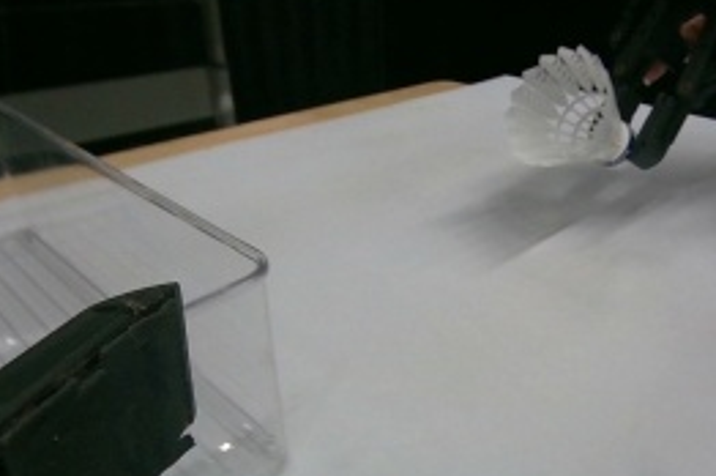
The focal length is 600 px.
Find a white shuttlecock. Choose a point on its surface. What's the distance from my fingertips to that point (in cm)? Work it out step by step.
Where the fingertips would meet: at (476, 327), depth ≈ 11.4 cm
White shuttlecock: at (569, 129), depth ≈ 33.0 cm
Forward = object depth - fingertip depth = 33.0 - 11.4 = 21.6 cm
Right of the fingertips ≈ 7.0 cm
Down from the fingertips ≈ -9.5 cm
Straight-line distance = √(forward² + right² + down²) = √(21.6² + 7.0² + (-9.5)²) = 24.6 cm
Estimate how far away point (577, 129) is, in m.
0.329
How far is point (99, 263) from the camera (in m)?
0.271
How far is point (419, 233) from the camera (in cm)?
35.6
